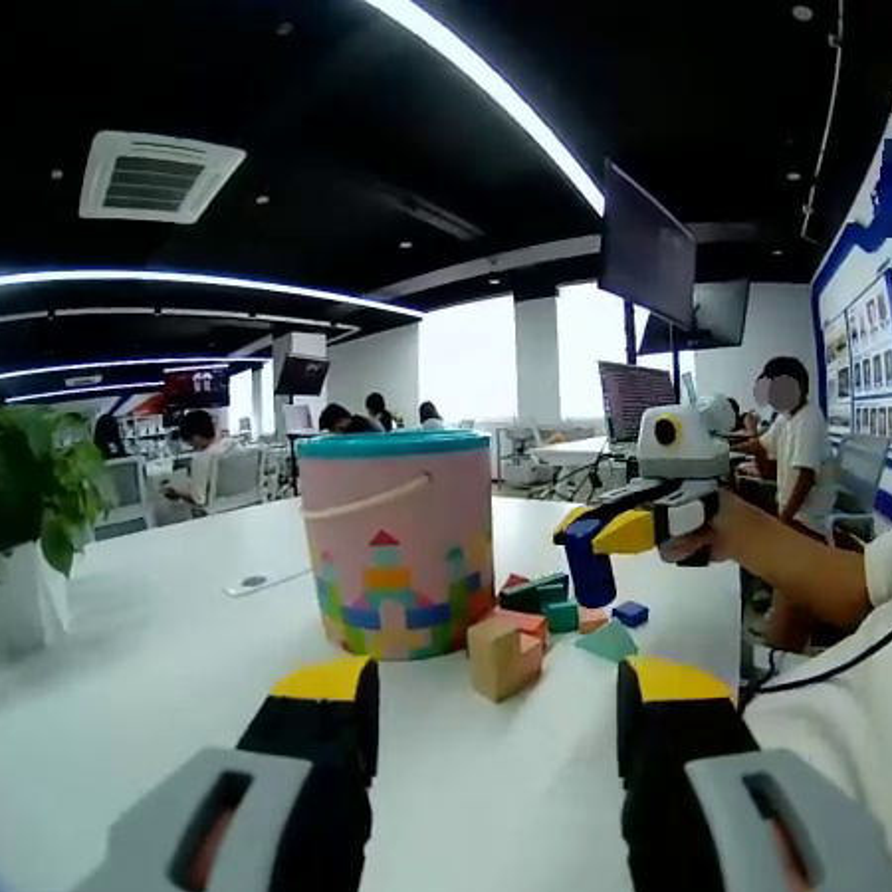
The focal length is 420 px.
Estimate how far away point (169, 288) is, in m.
3.42
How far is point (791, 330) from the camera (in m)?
3.40
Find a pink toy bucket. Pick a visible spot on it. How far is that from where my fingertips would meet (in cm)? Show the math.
Where the fingertips would meet: at (480, 642), depth ≈ 12.4 cm
Pink toy bucket: at (395, 504), depth ≈ 33.5 cm
Ahead = object depth − fingertip depth = 33.5 − 12.4 = 21.1 cm
Right of the fingertips ≈ -7.4 cm
Down from the fingertips ≈ -3.2 cm
Straight-line distance = √(ahead² + right² + down²) = √(21.1² + (-7.4)² + (-3.2)²) = 22.6 cm
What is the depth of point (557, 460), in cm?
245.8
